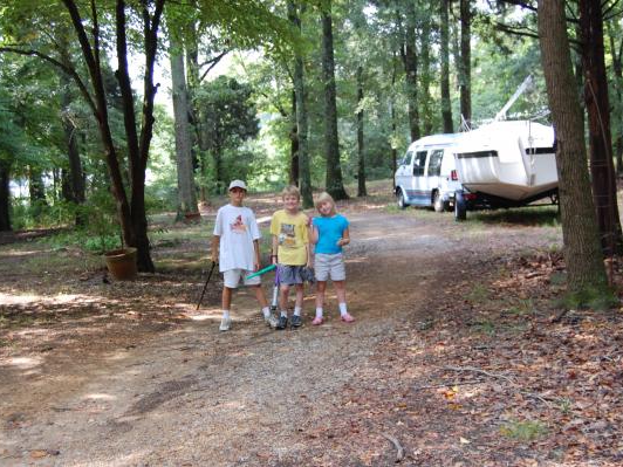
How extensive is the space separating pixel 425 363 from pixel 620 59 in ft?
83.4

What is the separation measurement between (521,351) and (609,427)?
159 cm

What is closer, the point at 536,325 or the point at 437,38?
the point at 536,325

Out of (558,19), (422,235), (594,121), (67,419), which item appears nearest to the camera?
(67,419)

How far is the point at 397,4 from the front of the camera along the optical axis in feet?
71.1

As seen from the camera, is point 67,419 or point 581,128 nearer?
point 67,419

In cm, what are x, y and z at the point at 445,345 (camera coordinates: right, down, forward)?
(129, 108, 581)

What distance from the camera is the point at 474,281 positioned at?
28.2ft

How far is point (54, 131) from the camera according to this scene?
25655mm

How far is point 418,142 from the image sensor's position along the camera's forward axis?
1974 centimetres

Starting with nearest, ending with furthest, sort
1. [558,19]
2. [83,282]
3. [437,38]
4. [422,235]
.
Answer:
[558,19]
[83,282]
[422,235]
[437,38]

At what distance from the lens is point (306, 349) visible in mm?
6238

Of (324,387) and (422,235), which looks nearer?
(324,387)

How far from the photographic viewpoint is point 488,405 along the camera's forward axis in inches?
169

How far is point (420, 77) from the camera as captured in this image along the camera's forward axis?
24870 mm

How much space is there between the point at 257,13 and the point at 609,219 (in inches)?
274

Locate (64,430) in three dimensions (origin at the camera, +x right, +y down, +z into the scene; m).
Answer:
(-1.91, 1.52, 4.66)

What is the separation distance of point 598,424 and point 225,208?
4.76 metres

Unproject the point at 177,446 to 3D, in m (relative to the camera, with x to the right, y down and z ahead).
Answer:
(-0.92, 1.46, 4.13)

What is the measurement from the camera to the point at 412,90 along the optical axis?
2432cm

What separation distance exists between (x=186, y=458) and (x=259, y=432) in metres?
0.55

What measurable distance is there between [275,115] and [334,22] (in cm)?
1398

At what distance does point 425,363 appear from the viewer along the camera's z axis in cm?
537
